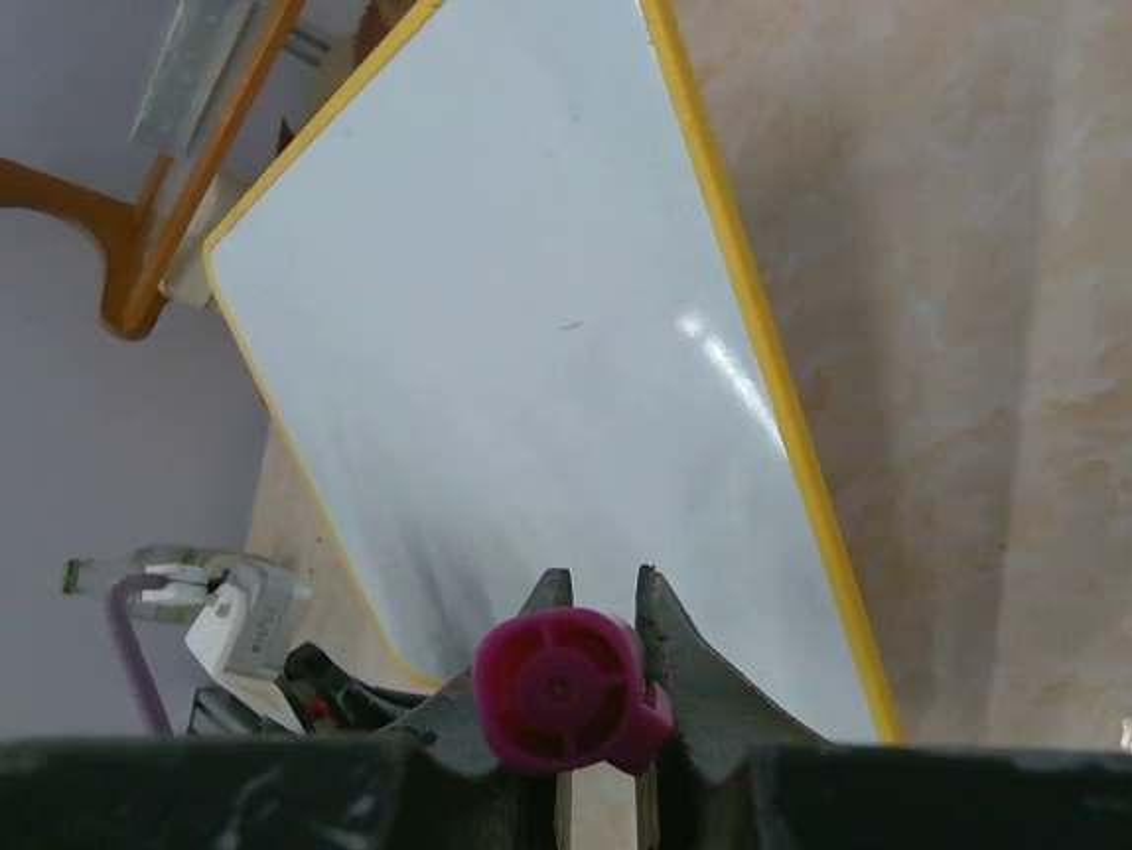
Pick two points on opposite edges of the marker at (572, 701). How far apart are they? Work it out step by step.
Real span ≈ 1.5 cm
Edge pixels: (572, 606), (572, 770)
Span in pixels = 770 - 606 = 164 px
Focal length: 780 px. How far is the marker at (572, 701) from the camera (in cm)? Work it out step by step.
Distance from the camera = focal length · real span / span in pixels = 780 · 1.5 / 164 = 7.1 cm
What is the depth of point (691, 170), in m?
0.22
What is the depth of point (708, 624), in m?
0.26
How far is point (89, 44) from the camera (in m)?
0.73
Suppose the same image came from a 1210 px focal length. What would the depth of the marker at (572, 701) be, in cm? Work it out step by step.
Distance from the camera = focal length · real span / span in pixels = 1210 · 1.5 / 164 = 11.1 cm
